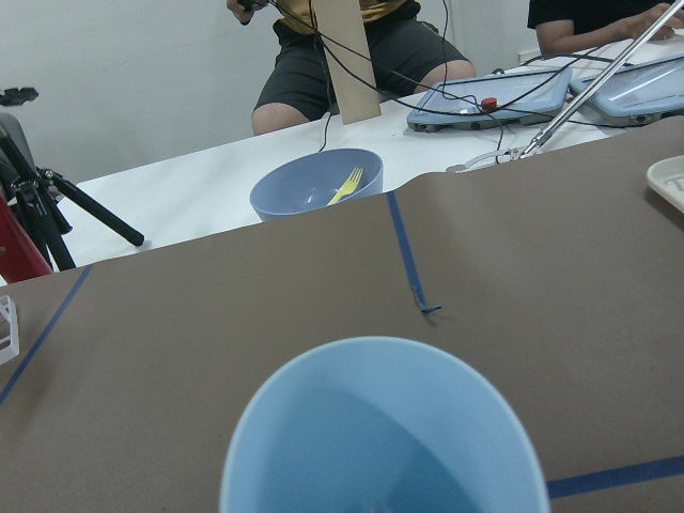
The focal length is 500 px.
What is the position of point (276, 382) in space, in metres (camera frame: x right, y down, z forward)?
(-0.024, 0.045, 0.182)

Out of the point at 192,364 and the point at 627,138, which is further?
the point at 627,138

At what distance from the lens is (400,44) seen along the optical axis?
4.381 feet

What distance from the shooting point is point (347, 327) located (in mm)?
425

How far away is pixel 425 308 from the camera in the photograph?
41.7 cm

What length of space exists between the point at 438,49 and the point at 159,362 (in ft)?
3.711

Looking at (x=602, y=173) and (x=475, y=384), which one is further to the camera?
(x=602, y=173)

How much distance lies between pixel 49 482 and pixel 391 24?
1.372 m

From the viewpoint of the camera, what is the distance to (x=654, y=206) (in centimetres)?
45.3

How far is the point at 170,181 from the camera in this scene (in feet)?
3.689

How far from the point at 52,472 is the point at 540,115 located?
33.99 inches

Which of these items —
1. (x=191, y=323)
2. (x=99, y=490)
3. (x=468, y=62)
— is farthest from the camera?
(x=468, y=62)

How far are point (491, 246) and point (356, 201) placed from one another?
194 millimetres

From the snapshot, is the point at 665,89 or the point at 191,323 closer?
the point at 191,323

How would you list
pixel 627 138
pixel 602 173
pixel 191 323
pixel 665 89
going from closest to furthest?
pixel 191 323 → pixel 602 173 → pixel 627 138 → pixel 665 89

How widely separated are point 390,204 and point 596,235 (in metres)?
0.222

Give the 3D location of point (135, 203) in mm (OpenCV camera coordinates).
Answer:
(-445, -120, 1067)

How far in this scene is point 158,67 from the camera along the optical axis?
2.188 m

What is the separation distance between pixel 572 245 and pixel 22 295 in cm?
63.8

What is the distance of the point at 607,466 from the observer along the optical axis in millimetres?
277

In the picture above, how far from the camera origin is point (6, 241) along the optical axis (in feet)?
2.432

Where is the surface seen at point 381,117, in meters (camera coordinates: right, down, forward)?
(0.087, -0.323, 1.128)

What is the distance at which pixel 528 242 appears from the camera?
45.9 centimetres
